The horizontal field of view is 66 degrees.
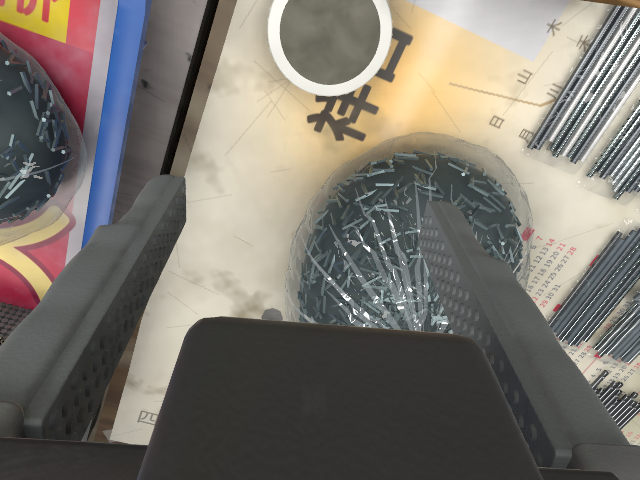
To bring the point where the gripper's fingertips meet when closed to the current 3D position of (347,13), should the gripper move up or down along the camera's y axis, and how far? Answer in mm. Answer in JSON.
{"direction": "up", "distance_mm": 109}

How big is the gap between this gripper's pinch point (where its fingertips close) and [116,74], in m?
0.127

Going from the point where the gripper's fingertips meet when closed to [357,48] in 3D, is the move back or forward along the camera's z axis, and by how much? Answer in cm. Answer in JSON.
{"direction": "forward", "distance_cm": 9.7}

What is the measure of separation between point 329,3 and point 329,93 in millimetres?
46

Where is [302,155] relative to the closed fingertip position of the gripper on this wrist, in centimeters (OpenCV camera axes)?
(-0.7, -4.5, 15.0)

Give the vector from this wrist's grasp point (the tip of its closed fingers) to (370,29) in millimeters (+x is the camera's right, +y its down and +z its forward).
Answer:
(32, -102, 93)

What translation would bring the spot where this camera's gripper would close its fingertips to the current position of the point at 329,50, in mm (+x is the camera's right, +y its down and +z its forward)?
(10, -93, 98)

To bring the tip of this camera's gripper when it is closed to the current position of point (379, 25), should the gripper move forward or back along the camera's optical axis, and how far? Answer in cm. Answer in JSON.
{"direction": "forward", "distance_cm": 9.2}

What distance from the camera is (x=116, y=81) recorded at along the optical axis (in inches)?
9.03

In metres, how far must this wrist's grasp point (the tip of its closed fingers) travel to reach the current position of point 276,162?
0.159

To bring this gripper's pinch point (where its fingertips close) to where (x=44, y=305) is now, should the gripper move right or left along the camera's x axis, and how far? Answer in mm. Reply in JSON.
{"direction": "left", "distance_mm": 50}

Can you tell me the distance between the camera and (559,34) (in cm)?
28.5

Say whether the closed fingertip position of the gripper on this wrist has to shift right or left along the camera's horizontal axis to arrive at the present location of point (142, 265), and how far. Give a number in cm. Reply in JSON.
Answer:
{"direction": "left", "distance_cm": 3.9}

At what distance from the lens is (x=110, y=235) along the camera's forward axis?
0.122m

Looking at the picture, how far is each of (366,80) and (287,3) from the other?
5.8cm

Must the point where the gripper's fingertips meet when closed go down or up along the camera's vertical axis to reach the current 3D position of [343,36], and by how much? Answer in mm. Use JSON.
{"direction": "up", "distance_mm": 99}

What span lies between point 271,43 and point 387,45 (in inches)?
2.47

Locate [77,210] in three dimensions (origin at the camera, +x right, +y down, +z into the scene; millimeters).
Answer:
(-163, -20, 329)

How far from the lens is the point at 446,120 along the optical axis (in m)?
0.309

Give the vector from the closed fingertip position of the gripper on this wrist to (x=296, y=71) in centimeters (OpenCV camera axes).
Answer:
(-0.8, -8.3, 10.3)
